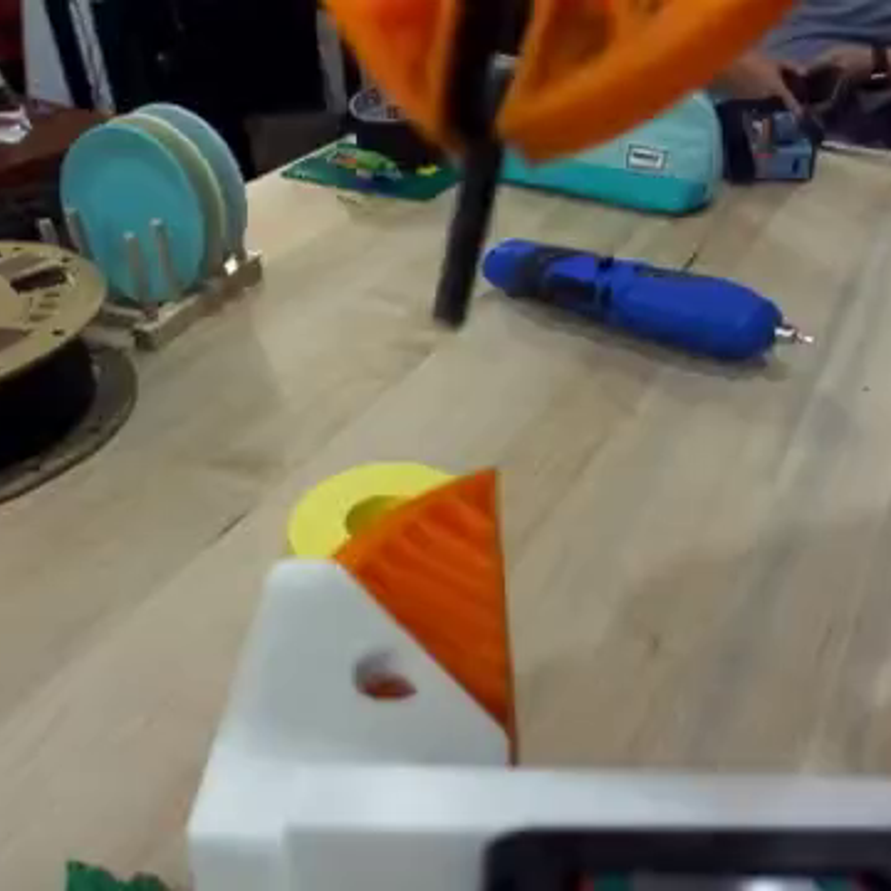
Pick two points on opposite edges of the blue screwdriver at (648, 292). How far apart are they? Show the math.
Real size ≈ 4.4 cm
Opposite edges: (640, 335), (654, 267)
Size in the image = sqrt((654 - 640)^2 + (335 - 267)^2) = 69 px
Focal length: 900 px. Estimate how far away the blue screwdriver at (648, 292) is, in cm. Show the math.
Distance = focal length * real size / size in the image = 900 * 4.4 / 69 = 57.4 cm
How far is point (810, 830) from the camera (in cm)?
10.1
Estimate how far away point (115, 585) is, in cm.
41.1
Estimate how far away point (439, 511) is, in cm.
17.4
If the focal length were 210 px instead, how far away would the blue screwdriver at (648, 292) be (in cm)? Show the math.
Distance = focal length * real size / size in the image = 210 * 4.4 / 69 = 13.4 cm
